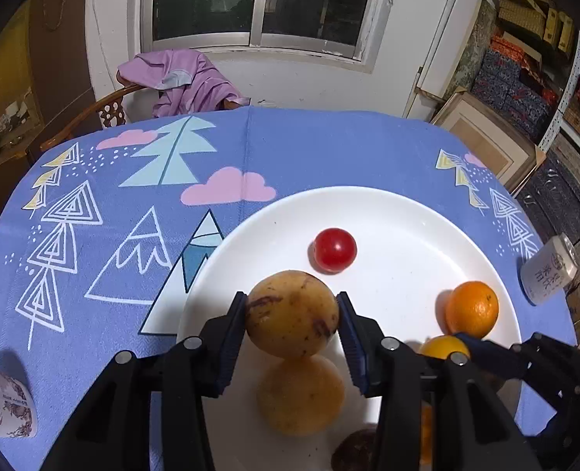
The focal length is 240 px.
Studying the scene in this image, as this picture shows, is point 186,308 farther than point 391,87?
No

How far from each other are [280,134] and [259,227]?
173mm

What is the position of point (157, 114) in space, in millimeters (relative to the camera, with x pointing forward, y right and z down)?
(691, -482, -443)

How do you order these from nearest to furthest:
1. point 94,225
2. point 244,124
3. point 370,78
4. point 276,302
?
point 276,302 < point 94,225 < point 244,124 < point 370,78

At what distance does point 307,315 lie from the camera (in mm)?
94

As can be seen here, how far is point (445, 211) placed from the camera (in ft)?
0.812

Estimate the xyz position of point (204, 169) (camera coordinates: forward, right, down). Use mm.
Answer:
(224, -85, -66)

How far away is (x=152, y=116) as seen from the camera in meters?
0.715

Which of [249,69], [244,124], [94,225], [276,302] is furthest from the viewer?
[249,69]

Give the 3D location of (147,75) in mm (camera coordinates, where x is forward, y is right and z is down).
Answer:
(576, -489, -553)

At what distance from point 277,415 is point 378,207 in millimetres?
167

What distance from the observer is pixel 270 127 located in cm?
28.1

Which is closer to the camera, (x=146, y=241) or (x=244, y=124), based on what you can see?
(x=146, y=241)

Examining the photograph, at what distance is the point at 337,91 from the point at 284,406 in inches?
49.56

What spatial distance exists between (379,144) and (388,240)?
185 mm

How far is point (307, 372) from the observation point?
9.7 centimetres

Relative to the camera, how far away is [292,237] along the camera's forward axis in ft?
0.547

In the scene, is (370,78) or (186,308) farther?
(370,78)

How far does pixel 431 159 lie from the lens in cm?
32.0

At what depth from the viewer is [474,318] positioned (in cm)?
12.3

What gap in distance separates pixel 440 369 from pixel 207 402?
105 mm

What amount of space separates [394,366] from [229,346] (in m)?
0.060

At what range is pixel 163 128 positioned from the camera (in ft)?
0.868
